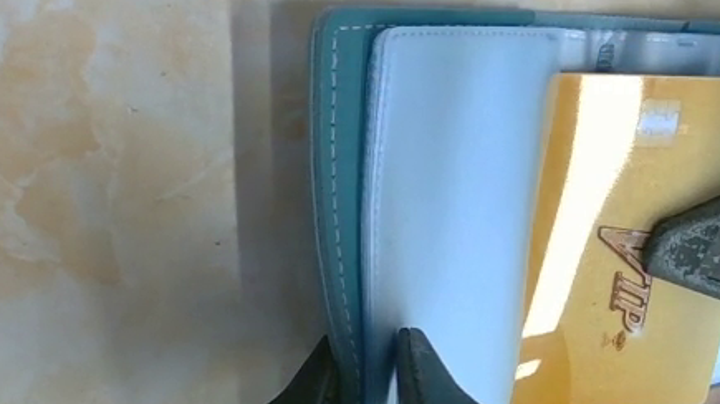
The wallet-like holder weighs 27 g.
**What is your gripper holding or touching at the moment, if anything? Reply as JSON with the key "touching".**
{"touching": "edge of the wallet-like holder"}

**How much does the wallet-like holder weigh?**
27 g

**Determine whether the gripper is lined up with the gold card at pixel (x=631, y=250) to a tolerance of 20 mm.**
No.

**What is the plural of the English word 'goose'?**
Geese

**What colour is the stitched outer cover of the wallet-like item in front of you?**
Teal

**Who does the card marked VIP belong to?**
I can't tell from the photo who owns the card.

